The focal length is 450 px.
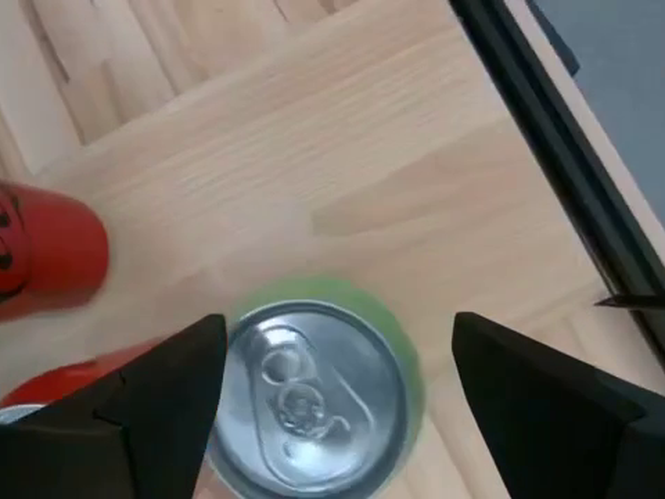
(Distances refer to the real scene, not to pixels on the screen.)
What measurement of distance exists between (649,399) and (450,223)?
6.88 inches

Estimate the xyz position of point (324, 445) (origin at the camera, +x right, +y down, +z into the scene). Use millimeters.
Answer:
(-2, 52, 118)

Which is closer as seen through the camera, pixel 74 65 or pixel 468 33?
pixel 468 33

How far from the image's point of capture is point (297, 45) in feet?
0.818

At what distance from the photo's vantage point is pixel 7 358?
24.5 cm

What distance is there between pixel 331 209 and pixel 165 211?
0.304ft

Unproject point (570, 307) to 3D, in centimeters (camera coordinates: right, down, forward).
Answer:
(11.7, 2.8, 22.9)

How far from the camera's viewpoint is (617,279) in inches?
9.55

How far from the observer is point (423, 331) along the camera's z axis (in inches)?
9.22

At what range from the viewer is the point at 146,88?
0.973 ft

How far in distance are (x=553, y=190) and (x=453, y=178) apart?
0.049 metres

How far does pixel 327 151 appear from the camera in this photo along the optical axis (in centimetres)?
24.4

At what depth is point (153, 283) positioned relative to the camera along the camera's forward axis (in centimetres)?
24.4

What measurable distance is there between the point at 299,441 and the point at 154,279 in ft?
0.522

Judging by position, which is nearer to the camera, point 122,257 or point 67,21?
point 122,257

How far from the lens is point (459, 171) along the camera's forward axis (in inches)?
9.40

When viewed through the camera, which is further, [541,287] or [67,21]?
[67,21]
